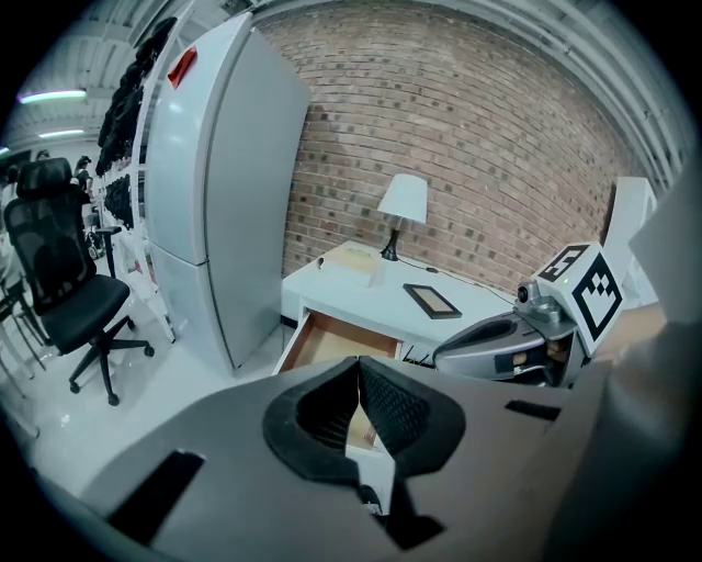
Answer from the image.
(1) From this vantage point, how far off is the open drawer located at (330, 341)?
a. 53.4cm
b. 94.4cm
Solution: a
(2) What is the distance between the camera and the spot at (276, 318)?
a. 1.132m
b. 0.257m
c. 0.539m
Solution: a
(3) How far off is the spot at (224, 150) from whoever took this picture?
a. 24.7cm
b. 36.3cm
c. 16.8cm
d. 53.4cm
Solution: b
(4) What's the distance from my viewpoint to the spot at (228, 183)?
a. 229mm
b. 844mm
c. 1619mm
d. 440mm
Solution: d
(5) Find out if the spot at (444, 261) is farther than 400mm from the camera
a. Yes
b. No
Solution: a
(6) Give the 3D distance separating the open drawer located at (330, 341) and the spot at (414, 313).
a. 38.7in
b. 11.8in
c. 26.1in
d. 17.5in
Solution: b
